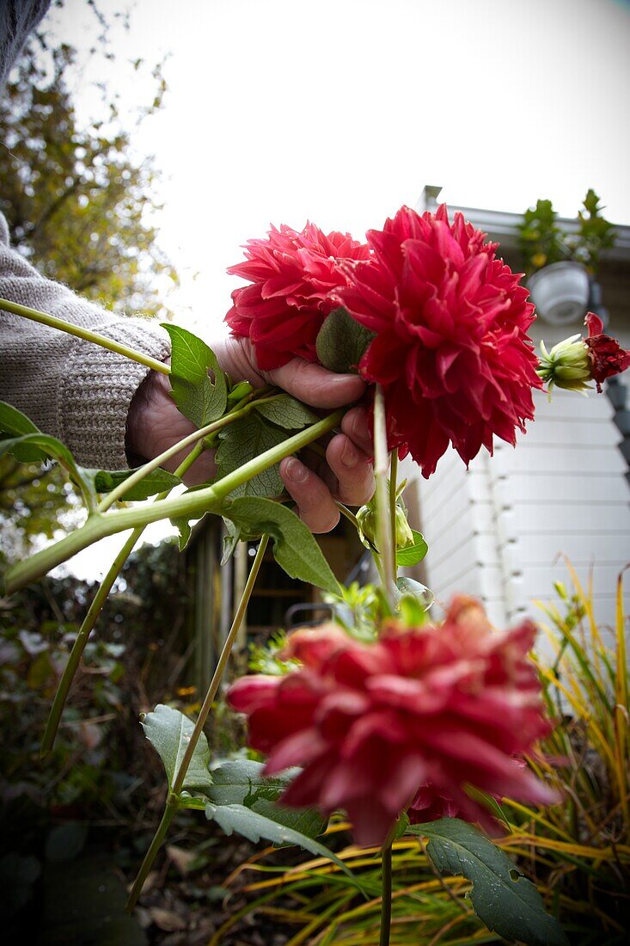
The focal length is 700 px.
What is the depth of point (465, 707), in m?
0.230
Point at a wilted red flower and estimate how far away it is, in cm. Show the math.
Pixel: (401, 720)
Edges: (251, 731), (540, 709)
Apparent span = sqrt((540 - 251)^2 + (731 - 709)^2) = 290 px
Actual span: about 9.9 cm
Depth = focal length * actual span / apparent span = 700 * 9.9 / 290 = 23.9 cm
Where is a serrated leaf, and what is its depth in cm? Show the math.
Pixel: (268, 832)
Edges: (205, 807), (358, 882)
Apparent span = sqrt((358 - 205)^2 + (882 - 807)^2) = 170 px
Actual span: about 10.9 cm
Depth = focal length * actual span / apparent span = 700 * 10.9 / 170 = 44.9 cm
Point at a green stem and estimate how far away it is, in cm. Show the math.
Pixel: (198, 726)
Edges: (130, 910), (266, 536)
Apparent span = sqrt((266 - 130)^2 + (910 - 536)^2) = 398 px
Actual span: about 25.4 cm
Depth = focal length * actual span / apparent span = 700 * 25.4 / 398 = 44.7 cm
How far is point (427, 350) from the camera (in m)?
0.411
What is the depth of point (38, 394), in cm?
65.0
